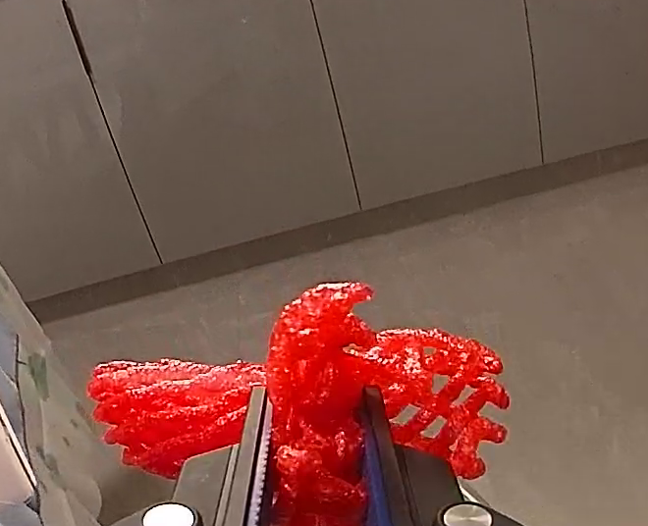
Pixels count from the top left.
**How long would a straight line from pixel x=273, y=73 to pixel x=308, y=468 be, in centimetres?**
103.7

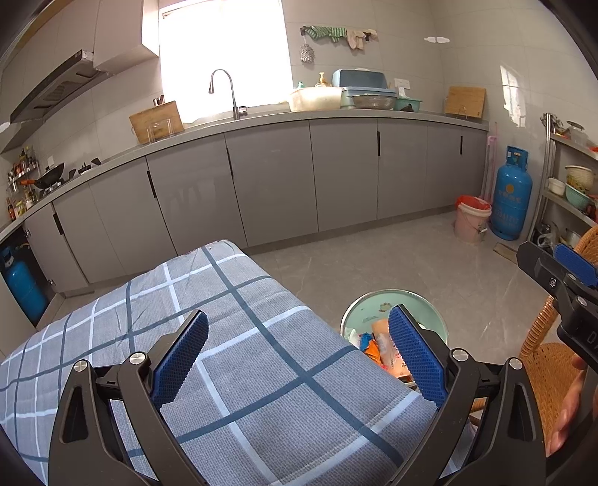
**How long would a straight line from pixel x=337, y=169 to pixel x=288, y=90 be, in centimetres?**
77.9

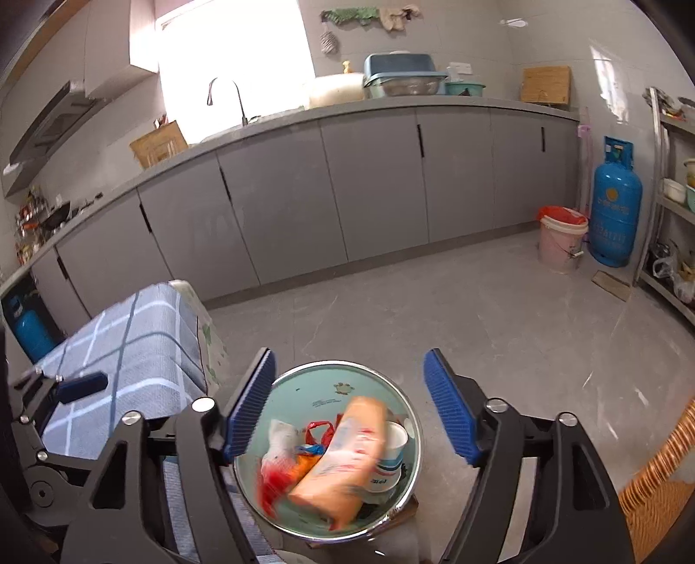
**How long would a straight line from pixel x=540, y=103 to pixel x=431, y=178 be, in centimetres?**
119.3

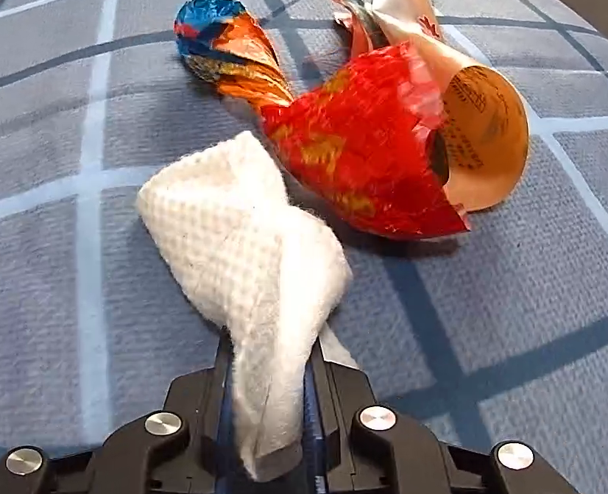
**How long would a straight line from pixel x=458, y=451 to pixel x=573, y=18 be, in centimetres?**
37.1

